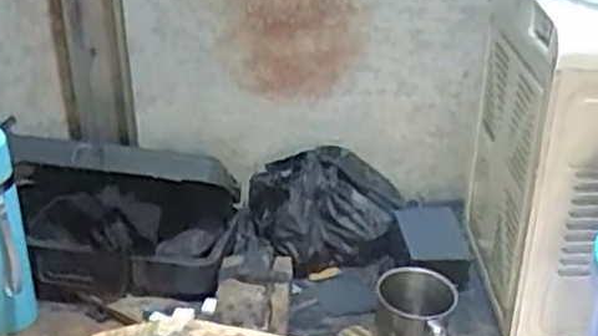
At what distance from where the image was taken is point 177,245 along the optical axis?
864mm

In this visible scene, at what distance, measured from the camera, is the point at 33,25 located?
1.05 metres

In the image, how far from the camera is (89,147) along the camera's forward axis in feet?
2.85

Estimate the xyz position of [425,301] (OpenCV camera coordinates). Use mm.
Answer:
(138, 146, 853)

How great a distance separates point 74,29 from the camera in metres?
1.05

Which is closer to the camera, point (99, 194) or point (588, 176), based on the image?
point (588, 176)

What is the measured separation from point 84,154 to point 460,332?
458 millimetres

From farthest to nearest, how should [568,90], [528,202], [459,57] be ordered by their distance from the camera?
1. [459,57]
2. [528,202]
3. [568,90]

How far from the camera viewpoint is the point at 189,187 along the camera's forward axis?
2.798 ft

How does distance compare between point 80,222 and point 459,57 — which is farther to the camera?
point 459,57

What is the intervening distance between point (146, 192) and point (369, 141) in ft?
1.40

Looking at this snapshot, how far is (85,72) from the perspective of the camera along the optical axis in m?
1.07

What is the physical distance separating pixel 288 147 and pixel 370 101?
0.458 feet

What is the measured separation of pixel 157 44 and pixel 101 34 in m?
0.07

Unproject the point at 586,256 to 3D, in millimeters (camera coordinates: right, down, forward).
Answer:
(293, 91, 795)

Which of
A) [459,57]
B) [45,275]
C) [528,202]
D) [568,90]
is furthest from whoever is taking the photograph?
[459,57]

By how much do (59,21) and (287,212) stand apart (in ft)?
1.30

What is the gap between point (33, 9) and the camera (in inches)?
41.03

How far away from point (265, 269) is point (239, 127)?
0.26m

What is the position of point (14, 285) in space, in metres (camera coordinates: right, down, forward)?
(-0.297, 0.123, 0.837)

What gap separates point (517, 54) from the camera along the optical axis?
792 mm

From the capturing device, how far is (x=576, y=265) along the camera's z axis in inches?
31.72

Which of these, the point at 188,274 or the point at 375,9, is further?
the point at 375,9
